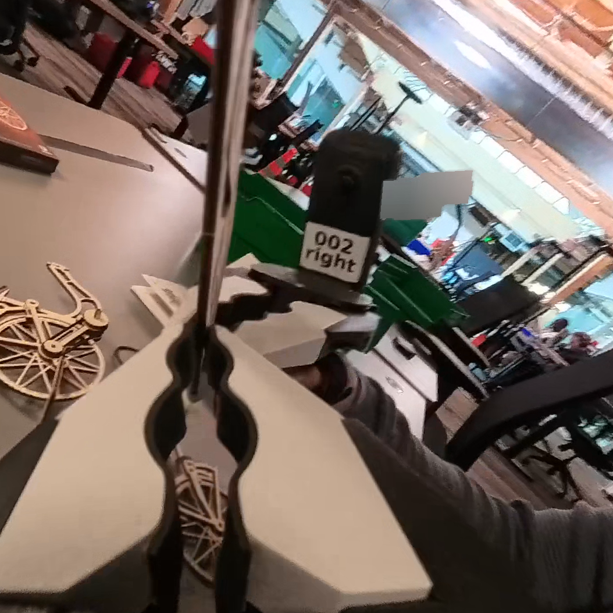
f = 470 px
- Which object lies further away from the lens, the spot at x=480, y=330 or the spot at x=572, y=39?
- the spot at x=572, y=39
- Report the depth value at the spot at x=131, y=15. A rough figure will do. Spell it out.
- three hundred twenty-one centimetres
- does the spot at x=599, y=134 sit further than 900 centimetres away from the lens
- no
